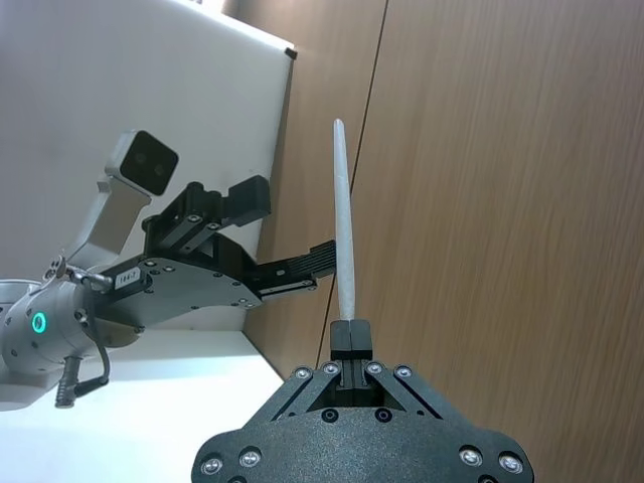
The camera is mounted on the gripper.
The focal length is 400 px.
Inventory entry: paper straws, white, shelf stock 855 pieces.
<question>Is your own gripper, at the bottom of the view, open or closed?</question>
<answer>Closed</answer>
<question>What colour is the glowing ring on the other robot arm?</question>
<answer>Green</answer>
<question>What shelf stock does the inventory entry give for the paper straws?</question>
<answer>The entry gives a shelf stock of 855 pieces.</answer>
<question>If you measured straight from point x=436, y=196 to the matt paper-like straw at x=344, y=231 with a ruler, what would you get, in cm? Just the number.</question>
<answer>30.7</answer>
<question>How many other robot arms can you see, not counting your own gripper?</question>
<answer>One</answer>
